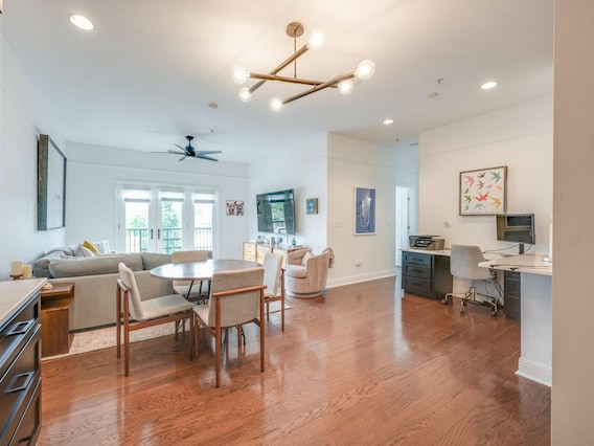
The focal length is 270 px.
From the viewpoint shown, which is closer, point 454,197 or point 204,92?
point 204,92

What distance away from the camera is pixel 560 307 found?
3.83 feet

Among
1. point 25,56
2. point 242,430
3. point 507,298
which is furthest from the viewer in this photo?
point 507,298

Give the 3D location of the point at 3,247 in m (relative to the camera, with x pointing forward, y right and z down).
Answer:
(2.32, -2.70, 0.22)

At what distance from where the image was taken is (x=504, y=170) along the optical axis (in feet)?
13.2

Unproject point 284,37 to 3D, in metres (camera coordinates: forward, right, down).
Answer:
(2.35, -0.11, -1.64)

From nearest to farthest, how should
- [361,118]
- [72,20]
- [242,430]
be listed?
1. [242,430]
2. [72,20]
3. [361,118]

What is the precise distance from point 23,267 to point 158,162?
461 cm

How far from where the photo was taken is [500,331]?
3171 mm

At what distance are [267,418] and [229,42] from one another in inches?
118

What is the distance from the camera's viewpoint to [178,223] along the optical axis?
6729mm

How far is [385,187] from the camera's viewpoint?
597 cm

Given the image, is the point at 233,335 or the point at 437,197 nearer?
the point at 233,335

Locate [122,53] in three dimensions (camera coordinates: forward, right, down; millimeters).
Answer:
(2485, -1680, -1624)

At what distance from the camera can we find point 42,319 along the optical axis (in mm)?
2392

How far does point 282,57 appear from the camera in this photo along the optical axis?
8.74ft

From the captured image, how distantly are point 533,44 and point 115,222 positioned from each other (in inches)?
287

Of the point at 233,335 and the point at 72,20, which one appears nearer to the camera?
the point at 72,20

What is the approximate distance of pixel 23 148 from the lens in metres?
2.80

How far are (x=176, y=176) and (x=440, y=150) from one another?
587cm

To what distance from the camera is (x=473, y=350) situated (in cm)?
272

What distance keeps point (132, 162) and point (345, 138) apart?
489 centimetres

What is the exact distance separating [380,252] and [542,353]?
3.71 metres
